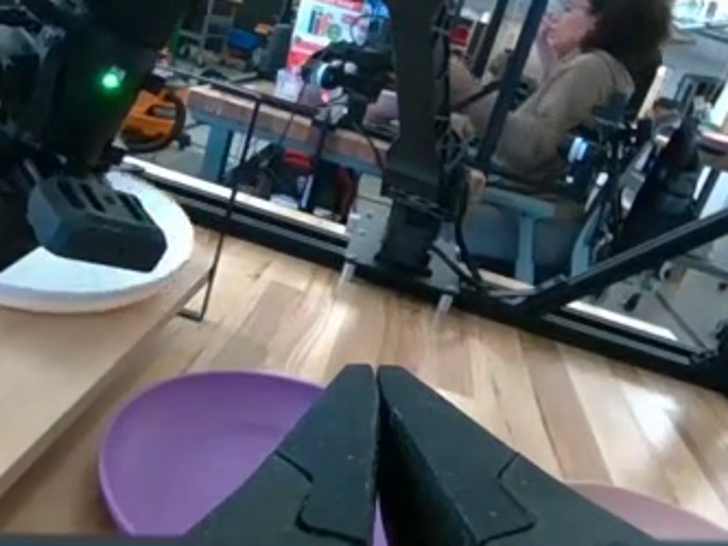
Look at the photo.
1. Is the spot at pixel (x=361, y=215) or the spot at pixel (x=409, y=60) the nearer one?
The spot at pixel (x=409, y=60) is nearer the lens.
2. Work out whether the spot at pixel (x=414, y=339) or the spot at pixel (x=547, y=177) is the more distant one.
I think the spot at pixel (x=547, y=177).
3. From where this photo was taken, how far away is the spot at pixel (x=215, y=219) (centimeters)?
Roughly 77.6 centimeters.
